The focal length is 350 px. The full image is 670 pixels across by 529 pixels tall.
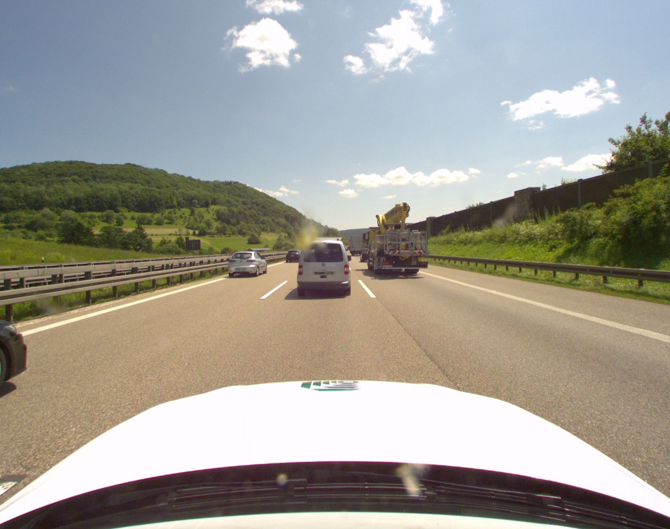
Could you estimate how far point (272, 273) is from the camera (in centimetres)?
2219

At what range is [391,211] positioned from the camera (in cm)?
2041

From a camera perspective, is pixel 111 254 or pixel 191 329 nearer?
pixel 191 329

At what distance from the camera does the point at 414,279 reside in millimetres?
16622

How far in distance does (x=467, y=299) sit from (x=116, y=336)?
8.52 meters

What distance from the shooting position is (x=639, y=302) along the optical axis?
30.0 ft

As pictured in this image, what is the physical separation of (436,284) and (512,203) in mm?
22170

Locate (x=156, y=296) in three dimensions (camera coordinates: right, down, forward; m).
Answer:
(-6.07, 1.05, 11.84)

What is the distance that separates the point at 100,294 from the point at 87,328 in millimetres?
5561

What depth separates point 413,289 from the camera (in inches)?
500

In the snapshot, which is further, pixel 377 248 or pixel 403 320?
pixel 377 248

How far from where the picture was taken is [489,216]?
3630 centimetres

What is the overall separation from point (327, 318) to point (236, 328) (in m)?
1.92

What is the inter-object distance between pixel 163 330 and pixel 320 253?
574cm

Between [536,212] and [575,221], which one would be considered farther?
[536,212]

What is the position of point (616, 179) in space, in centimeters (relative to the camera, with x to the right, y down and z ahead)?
(1621, -485, 2068)

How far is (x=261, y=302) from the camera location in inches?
400

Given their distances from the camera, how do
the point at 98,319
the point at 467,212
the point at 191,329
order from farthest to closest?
the point at 467,212 > the point at 98,319 > the point at 191,329

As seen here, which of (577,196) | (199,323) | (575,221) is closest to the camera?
(199,323)

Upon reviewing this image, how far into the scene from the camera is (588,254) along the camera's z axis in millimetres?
17170

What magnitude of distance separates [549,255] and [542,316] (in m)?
14.6

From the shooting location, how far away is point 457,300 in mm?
9917

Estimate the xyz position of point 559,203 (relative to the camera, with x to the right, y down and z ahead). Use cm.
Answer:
(1606, -435, 2570)
